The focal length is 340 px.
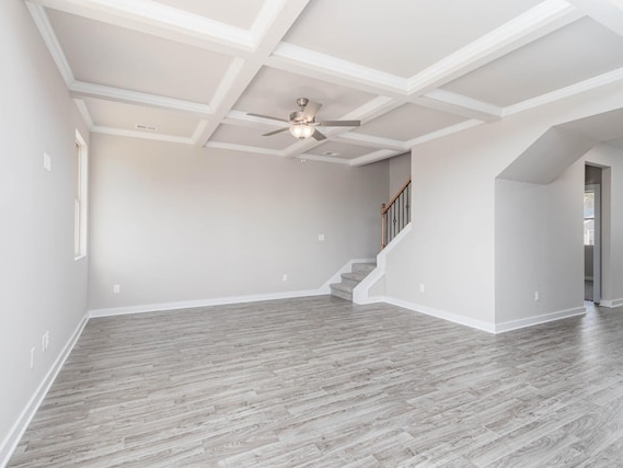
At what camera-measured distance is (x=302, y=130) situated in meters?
3.79

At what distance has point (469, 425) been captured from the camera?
7.57 ft

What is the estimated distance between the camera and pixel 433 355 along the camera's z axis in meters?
3.61

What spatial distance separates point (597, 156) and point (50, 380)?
311 inches

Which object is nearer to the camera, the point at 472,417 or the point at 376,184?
the point at 472,417

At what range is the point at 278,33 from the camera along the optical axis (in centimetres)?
246

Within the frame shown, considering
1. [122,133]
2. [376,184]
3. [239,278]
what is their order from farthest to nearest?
[376,184]
[239,278]
[122,133]

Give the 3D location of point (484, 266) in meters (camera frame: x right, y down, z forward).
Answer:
(2.34, 0.44, 4.56)

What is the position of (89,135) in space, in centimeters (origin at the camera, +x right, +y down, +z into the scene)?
(-327, -145, 494)

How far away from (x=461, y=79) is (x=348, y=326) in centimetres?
329

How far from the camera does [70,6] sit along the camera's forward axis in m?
2.17

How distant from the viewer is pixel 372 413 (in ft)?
8.06

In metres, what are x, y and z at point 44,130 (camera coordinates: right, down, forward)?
(-2.09, -0.81, 2.63)

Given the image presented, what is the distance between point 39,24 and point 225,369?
312cm

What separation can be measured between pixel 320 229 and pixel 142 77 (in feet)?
14.2

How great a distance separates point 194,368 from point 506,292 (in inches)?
158

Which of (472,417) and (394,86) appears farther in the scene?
(394,86)

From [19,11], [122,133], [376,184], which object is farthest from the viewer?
[376,184]

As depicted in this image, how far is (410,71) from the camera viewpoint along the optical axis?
3.25 metres

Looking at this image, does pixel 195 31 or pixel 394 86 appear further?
pixel 394 86

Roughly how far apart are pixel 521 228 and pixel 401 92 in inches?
108

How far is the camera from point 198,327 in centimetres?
462

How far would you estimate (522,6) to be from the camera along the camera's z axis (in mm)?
2305
